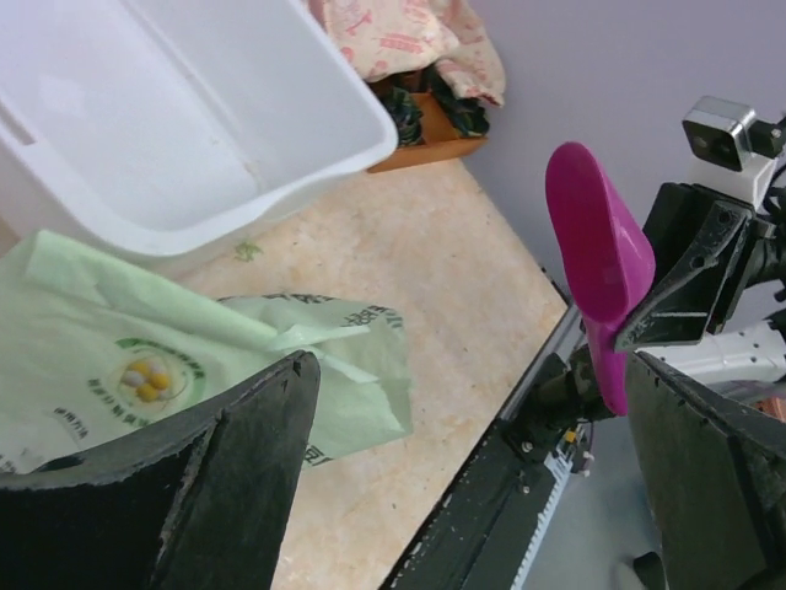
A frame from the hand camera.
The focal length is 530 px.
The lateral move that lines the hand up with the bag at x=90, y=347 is 6.2 inches to the left.
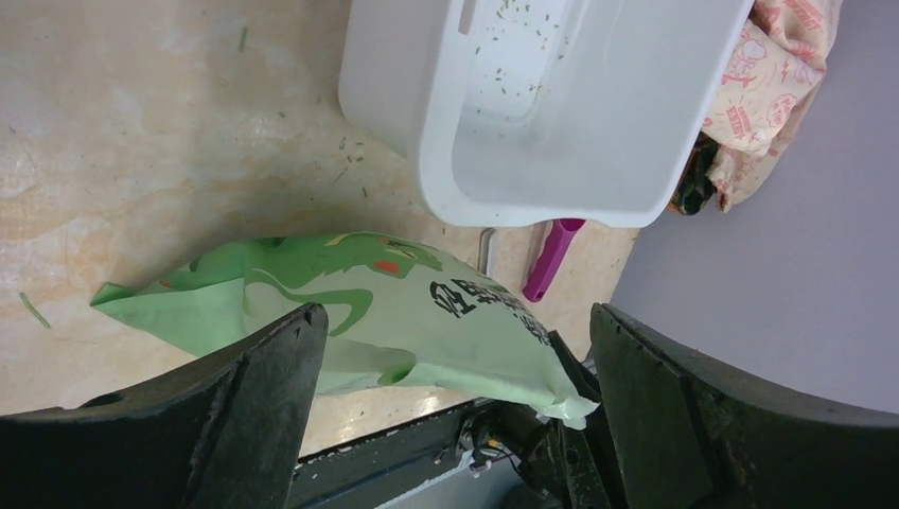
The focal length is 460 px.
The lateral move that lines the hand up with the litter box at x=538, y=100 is 3.2 inches to the right.
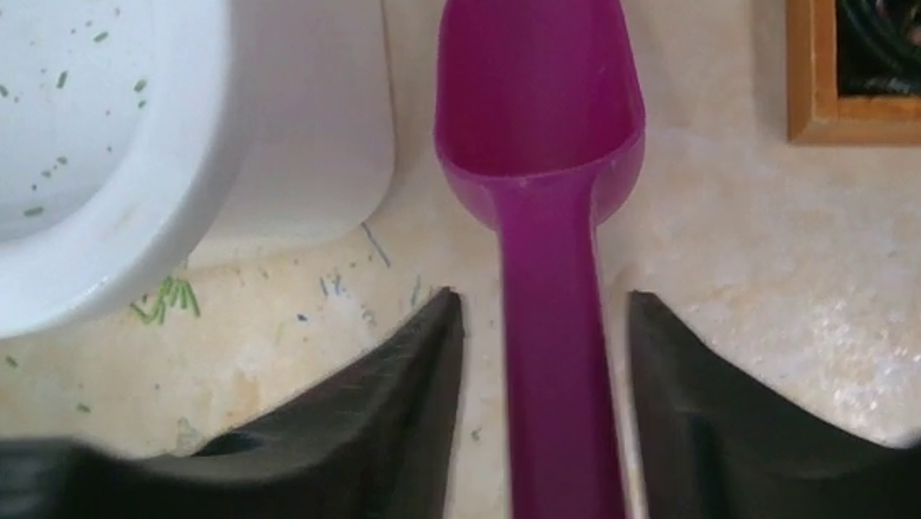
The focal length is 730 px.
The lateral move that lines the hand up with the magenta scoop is 0.2 inches to the left.
